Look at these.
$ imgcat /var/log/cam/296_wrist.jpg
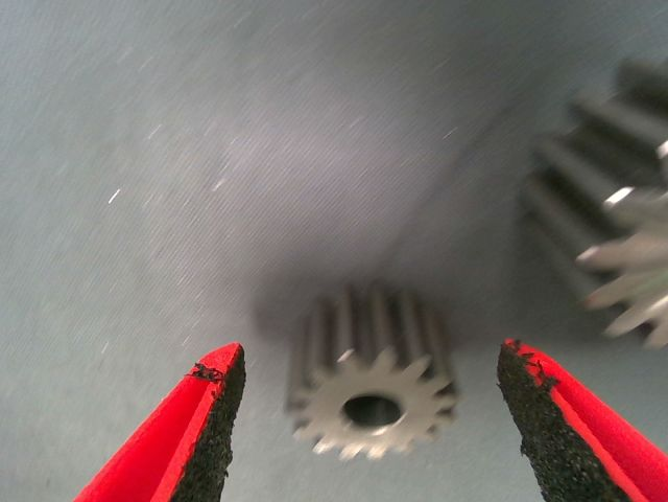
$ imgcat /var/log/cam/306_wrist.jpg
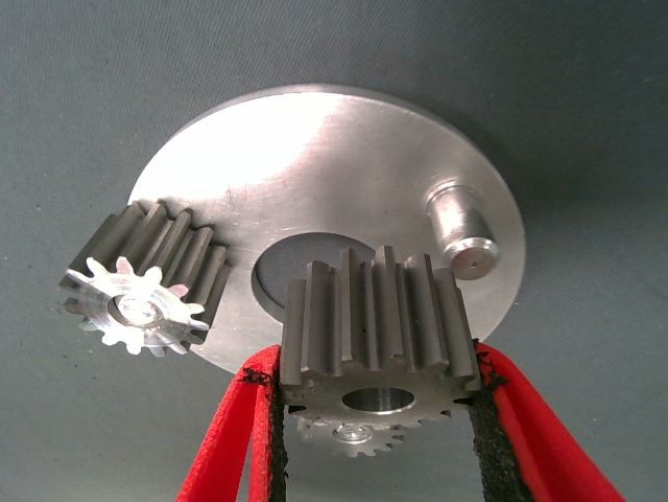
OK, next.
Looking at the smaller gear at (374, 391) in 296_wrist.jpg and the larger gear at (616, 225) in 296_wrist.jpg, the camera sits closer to the larger gear.
